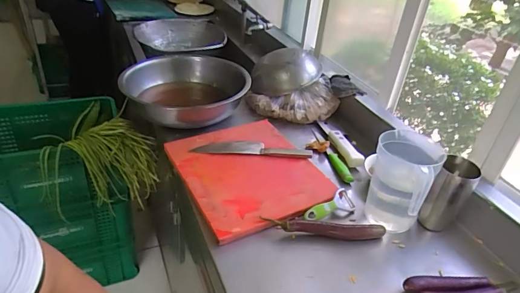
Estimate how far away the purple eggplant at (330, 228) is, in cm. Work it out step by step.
Opposite edges: (261, 218), (385, 228)
Actual size ≈ 28.4 cm
Size in the image = √((385 − 261)² + (228 − 218)²) = 124 px
Focal length ≈ 370 px
Depth = focal length × actual size ÷ size in the image = 370 × 28.4 ÷ 124 = 84.7 cm
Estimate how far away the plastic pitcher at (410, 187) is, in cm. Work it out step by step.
Opposite edges: (418, 133), (373, 224)
Actual size ≈ 23.7 cm
Size in the image = √((418 − 373)² + (224 − 133)²) = 102 px
Depth = focal length × actual size ÷ size in the image = 370 × 23.7 ÷ 102 = 86.0 cm
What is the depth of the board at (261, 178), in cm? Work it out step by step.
Opposite edges: (164, 144), (336, 189)
Actual size ≈ 48.4 cm
Size in the image = √((336 − 164)² + (189 − 144)²) = 178 px
Depth = focal length × actual size ÷ size in the image = 370 × 48.4 ÷ 178 = 100.6 cm
